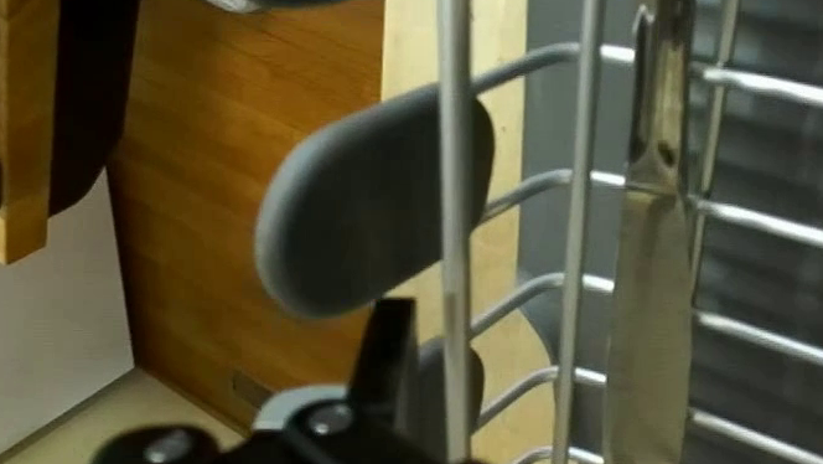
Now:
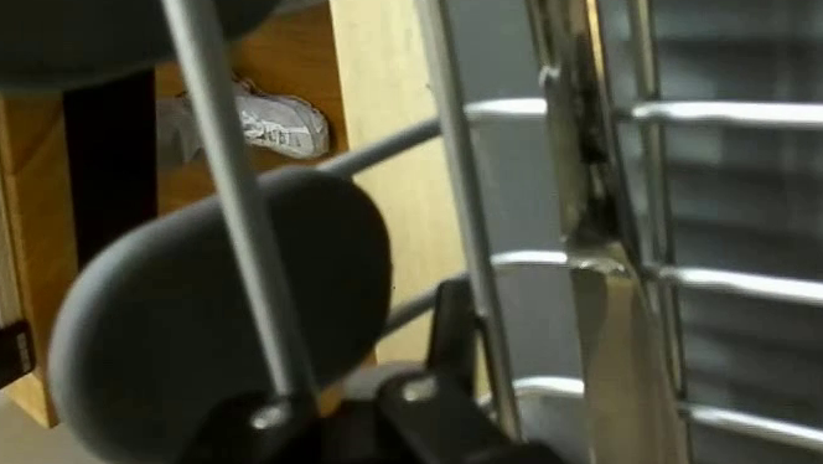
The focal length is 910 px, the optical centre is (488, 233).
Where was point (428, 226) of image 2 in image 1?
hidden
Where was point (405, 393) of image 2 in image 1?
on the gripper
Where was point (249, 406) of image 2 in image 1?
on the gripper
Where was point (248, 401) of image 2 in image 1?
on the gripper
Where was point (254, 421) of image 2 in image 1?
on the gripper
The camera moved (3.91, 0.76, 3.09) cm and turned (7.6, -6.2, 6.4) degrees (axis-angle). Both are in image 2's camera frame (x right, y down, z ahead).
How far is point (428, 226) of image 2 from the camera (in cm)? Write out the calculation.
Match in image 1: hidden, so can't triangulate
Depth by eye: about 27.4 cm
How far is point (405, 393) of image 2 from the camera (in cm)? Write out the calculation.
Match in image 1: it moves with the camera, so can't triangulate
Depth by eye: about 12.0 cm
